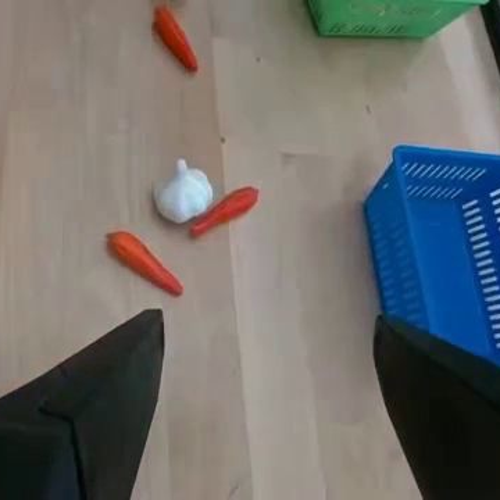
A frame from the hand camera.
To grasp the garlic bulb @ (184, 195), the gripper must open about 1.4 inches.
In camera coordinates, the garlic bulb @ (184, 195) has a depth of 10.8 inches.
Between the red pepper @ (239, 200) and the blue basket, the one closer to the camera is the red pepper.
